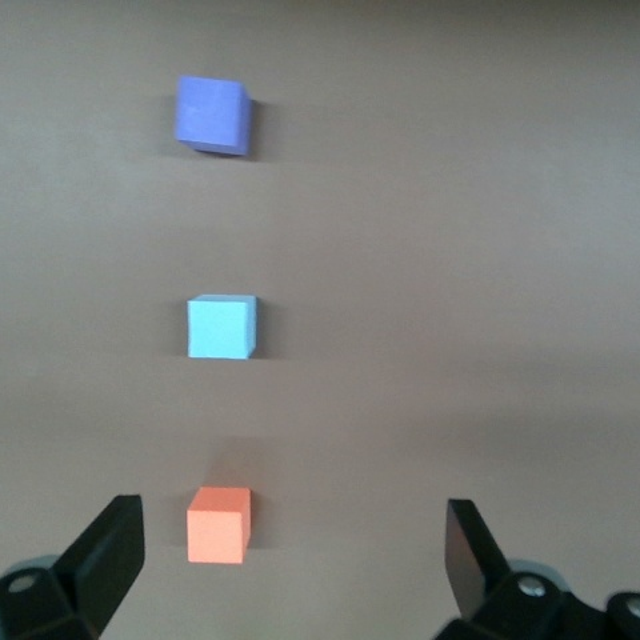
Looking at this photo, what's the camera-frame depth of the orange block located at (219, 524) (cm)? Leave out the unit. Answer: 57.4
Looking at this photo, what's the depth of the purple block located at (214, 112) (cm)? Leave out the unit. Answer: 50.0
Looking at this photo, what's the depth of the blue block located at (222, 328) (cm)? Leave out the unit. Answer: 53.1
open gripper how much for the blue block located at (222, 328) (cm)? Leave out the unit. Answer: 7.4
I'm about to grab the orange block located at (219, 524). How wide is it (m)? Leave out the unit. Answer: 0.073
